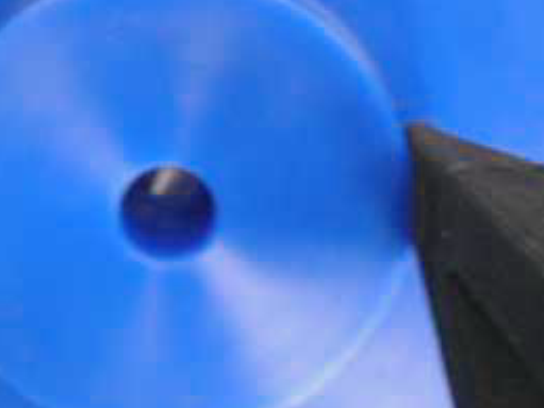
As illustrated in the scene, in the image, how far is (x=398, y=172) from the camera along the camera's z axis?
0.535 feet

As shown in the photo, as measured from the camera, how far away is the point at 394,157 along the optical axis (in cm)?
16.3

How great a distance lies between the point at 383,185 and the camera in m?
0.17

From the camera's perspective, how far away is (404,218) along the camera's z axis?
16.5 cm

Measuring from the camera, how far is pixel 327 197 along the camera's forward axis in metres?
0.17

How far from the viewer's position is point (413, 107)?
0.627ft
